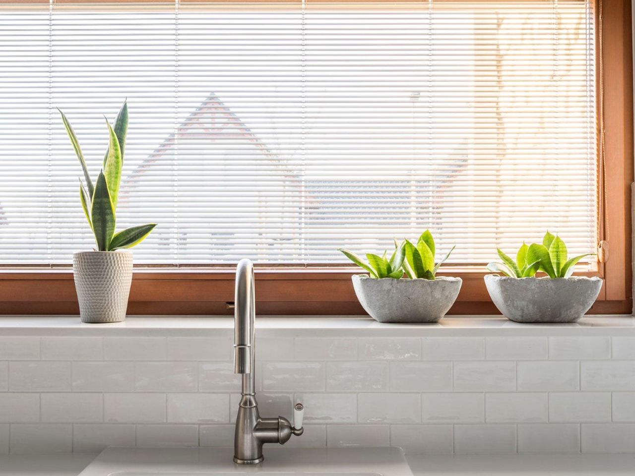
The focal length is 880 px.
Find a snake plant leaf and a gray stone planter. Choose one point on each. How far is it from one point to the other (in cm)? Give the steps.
Snake plant leaf: at (113, 166), depth ≈ 213.0 cm
Gray stone planter: at (543, 297), depth ≈ 208.0 cm
Offset across the image ≈ 107.5 cm
Depth offset = 213.0 - 208.0 = 5.0 cm
Total distance = √(offset across the image² + depth offset²) = √(107.5² + 5.0²) = 107.6 cm
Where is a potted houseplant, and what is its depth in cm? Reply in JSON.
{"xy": [109, 245], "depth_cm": 211.7}
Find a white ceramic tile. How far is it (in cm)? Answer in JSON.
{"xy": [548, 376], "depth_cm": 205.8}
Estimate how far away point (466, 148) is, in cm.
230.2
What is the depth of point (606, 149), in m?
2.298
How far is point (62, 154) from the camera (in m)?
2.302
